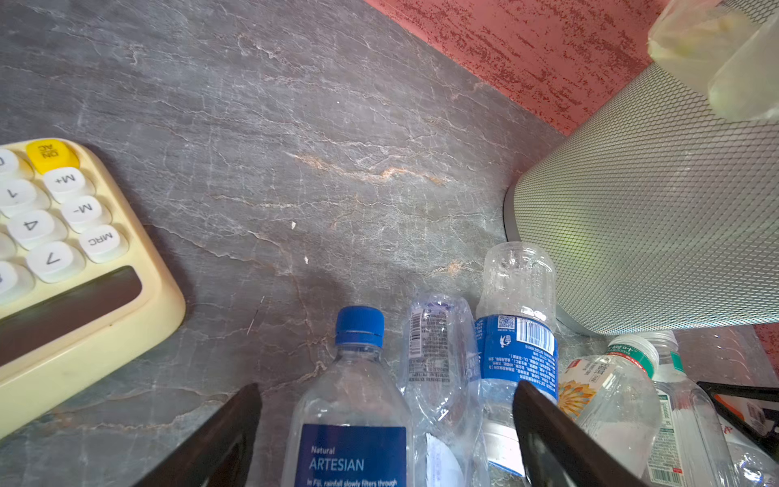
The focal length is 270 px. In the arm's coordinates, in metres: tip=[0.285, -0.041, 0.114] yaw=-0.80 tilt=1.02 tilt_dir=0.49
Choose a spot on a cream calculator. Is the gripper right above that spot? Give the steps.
Cream calculator: pixel (90, 293)
Where the gripper would land: (343, 399)
Gap right in the picture ≈ -0.124 m
Gap up in the picture ≈ 0.046 m
Picture right, in the arm's axes = (cos(yaw), sin(yaw)) = (cos(-0.80), sin(-0.80)) = (0.697, -0.717)
Picture up, in the arm's axes = (-sin(yaw), cos(yaw)) = (0.717, 0.697)
Move = gap right × picture right + gap up × picture up = -0.124 × (0.697, -0.717) + 0.046 × (0.717, 0.697) = (-0.053, 0.121) m
Goal = tip + move = (0.285, -0.041) + (-0.053, 0.121) = (0.232, 0.080) m
Distance to move = √((-0.053)² + 0.121²) = 0.132 m
Lined up (within 0.02 m)? 0.132 ≥ 0.02, so no
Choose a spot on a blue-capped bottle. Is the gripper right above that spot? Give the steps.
Blue-capped bottle: pixel (350, 442)
Where the gripper would land: (343, 399)
Gap right in the picture ≈ 0.002 m
Gap up in the picture ≈ -0.015 m
Picture right, in the arm's axes = (cos(yaw), sin(yaw)) = (cos(-0.80), sin(-0.80)) = (0.697, -0.717)
Picture up, in the arm's axes = (-sin(yaw), cos(yaw)) = (0.717, 0.697)
Move = gap right × picture right + gap up × picture up = 0.002 × (0.697, -0.717) + (-0.015) × (0.717, 0.697) = (-0.009, -0.012) m
Goal = tip + move = (0.285, -0.041) + (-0.009, -0.012) = (0.276, -0.053) m
Distance to move = √((-0.009)² + (-0.012)²) = 0.015 m
Lined up (within 0.02 m)? 0.015 < 0.02, so yes
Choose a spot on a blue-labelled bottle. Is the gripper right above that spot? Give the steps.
Blue-labelled bottle: pixel (515, 310)
Where the gripper would land: (343, 399)
Gap right in the picture ≈ 0.138 m
Gap up in the picture ≈ 0.057 m
Picture right, in the arm's axes = (cos(yaw), sin(yaw)) = (cos(-0.80), sin(-0.80)) = (0.697, -0.717)
Picture up, in the arm's axes = (-sin(yaw), cos(yaw)) = (0.717, 0.697)
Move = gap right × picture right + gap up × picture up = 0.138 × (0.697, -0.717) + 0.057 × (0.717, 0.697) = (0.137, -0.059) m
Goal = tip + move = (0.285, -0.041) + (0.137, -0.059) = (0.422, -0.100) m
Distance to move = √(0.137² + (-0.059)²) = 0.149 m
Lined up (within 0.02 m)? 0.149 ≥ 0.02, so no
